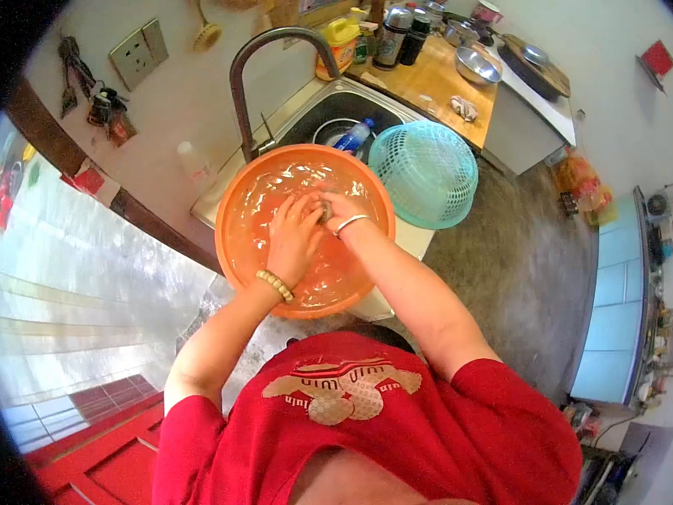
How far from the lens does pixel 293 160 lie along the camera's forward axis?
1.827 ft

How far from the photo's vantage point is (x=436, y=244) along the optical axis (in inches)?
58.15

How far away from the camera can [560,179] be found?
5.396 ft

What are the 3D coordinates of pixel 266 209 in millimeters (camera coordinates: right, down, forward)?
(-154, -94, 546)

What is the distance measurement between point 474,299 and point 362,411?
143.8 centimetres

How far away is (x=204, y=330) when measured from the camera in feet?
1.039

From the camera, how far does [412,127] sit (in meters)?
0.615

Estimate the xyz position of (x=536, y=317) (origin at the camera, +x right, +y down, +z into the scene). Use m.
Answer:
(1.395, 0.456, 1.367)

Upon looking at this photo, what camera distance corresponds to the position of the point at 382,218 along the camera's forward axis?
1.801 ft

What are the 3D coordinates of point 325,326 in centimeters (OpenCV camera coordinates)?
(-6.1, 36.6, 125.0)

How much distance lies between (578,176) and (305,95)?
2591mm

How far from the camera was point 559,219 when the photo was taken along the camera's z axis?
160.9cm

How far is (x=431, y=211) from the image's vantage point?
0.640 m

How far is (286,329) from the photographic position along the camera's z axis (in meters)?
1.230

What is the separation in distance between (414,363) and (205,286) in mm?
1204
